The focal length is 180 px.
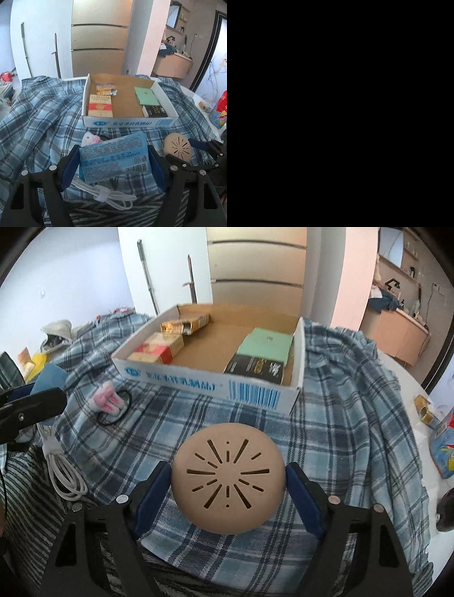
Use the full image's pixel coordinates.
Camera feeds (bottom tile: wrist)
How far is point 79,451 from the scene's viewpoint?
149 mm

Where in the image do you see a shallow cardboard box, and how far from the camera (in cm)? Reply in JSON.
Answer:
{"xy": [198, 386], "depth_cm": 18.5}

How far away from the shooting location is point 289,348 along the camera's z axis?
0.239 m

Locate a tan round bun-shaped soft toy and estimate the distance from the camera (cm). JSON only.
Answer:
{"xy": [229, 477], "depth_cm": 11.0}

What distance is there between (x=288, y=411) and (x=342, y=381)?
114 mm

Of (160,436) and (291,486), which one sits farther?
(160,436)

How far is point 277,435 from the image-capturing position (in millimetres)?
161

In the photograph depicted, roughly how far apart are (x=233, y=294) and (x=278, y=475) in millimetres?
1025

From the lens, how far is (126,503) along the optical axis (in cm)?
6.7

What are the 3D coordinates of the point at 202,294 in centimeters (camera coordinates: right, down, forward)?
(-20.2, -106.1, 123.4)

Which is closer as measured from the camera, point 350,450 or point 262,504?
point 262,504

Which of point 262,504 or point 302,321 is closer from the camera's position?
point 262,504

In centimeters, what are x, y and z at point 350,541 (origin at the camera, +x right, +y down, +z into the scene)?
(10.8, 10.8, 9.3)

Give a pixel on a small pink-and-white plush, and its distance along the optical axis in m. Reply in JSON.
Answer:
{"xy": [109, 401], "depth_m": 0.179}

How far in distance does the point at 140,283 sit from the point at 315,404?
1.810 meters

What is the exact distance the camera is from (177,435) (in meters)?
0.167

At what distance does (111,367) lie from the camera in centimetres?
24.4

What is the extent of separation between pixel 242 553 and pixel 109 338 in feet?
1.358

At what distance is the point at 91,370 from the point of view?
9.03 inches

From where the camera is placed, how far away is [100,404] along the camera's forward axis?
0.174 m
